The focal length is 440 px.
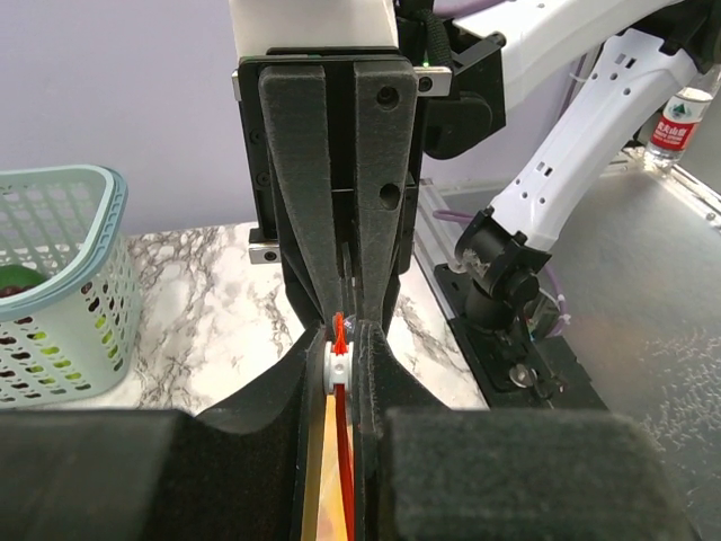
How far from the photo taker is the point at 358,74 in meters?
0.138

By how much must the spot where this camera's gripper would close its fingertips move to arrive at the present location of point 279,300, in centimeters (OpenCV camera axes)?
(-10.0, 1.2, 41.1)

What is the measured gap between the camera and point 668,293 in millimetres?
599

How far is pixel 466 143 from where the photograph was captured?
10.59 inches

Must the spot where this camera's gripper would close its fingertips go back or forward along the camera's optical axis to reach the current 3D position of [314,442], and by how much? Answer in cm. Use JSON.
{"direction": "back", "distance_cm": 4.9}

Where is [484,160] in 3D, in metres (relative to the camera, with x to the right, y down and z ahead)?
(0.206, -0.198, 0.755)

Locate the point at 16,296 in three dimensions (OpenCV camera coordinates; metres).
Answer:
(-0.255, 0.015, 0.320)

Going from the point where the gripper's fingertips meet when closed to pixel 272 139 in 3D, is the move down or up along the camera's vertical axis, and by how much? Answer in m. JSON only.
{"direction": "up", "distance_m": 0.062}

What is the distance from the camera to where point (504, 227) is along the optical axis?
1.434 feet

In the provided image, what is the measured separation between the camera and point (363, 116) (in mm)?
143

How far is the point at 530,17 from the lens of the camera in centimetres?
26.7

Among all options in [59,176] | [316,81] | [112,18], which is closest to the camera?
[316,81]

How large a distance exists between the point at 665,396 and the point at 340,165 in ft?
1.665

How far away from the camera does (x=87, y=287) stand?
0.371m

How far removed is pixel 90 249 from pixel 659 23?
0.489 meters

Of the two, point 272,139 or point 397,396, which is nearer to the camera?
point 397,396

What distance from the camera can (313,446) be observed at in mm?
101

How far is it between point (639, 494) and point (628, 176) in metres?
0.936

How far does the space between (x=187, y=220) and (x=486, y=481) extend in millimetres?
715

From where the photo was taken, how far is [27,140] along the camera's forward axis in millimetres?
549

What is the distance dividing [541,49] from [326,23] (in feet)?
0.636

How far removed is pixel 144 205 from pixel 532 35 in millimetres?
573

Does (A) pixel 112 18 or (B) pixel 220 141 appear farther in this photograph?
(B) pixel 220 141

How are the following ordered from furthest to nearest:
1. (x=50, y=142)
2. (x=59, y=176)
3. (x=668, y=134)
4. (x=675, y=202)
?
(x=668, y=134), (x=675, y=202), (x=50, y=142), (x=59, y=176)

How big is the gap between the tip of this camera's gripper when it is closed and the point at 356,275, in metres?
0.022

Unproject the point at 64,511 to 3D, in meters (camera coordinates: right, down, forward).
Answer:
(-0.020, 0.015, 0.029)
